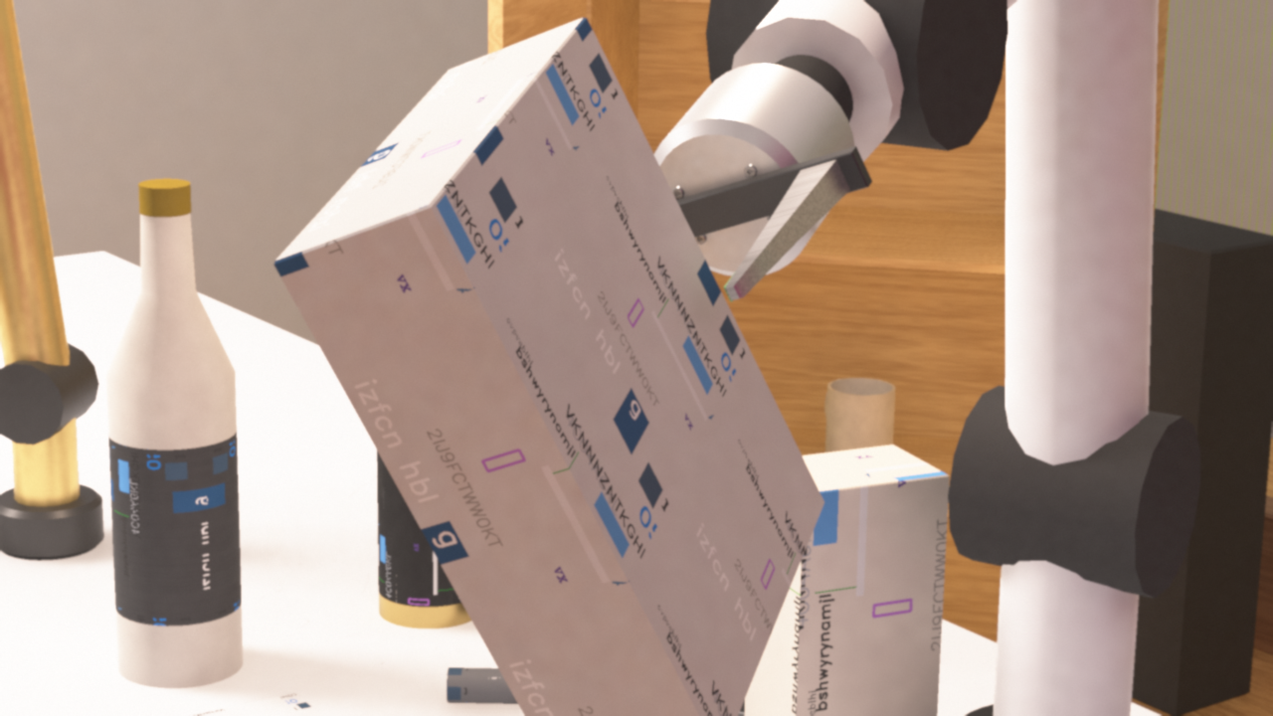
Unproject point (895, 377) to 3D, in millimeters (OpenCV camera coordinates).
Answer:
(299, 22, 2912)

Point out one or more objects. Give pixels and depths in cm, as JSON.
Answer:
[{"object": "box", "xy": [561, 388], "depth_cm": 80.5}]

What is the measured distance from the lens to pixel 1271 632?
3.735 m

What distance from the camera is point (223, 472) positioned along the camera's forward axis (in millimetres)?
1501

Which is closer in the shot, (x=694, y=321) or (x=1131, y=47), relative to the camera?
(x=694, y=321)

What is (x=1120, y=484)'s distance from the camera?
1.276 meters

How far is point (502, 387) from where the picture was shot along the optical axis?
78.7cm

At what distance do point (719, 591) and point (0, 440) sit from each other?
125.4cm

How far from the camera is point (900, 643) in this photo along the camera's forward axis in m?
1.405

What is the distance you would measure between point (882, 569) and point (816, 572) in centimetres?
4.2

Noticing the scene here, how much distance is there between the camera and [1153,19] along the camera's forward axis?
1229 mm

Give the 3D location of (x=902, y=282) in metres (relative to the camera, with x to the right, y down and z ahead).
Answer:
(0.304, -0.086, 2.882)

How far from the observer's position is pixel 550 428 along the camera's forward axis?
791mm

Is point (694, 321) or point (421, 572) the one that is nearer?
point (694, 321)

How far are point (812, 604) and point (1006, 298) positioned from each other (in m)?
0.203

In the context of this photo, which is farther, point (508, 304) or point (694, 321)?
point (694, 321)

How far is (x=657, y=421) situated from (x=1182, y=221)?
9.107 feet

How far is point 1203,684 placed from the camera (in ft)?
11.583
